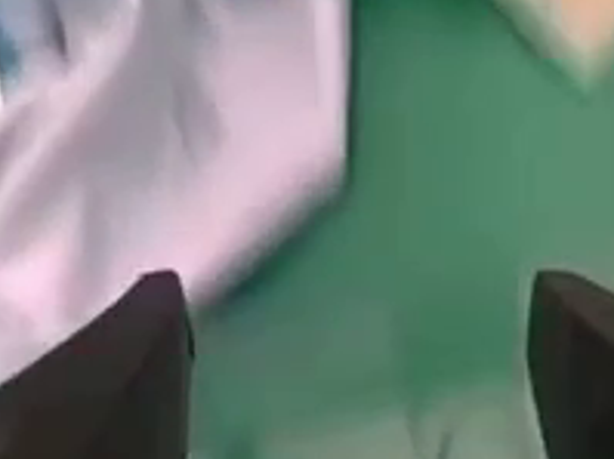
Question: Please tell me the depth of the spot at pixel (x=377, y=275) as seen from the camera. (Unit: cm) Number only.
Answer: 31.2

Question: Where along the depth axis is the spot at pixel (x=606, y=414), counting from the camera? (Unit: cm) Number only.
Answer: 8.8

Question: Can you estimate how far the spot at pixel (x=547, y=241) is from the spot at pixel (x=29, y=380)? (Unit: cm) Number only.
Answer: 24.5

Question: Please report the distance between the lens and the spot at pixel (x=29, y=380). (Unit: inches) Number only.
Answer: 3.1

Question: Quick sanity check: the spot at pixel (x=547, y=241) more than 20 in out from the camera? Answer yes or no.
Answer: no

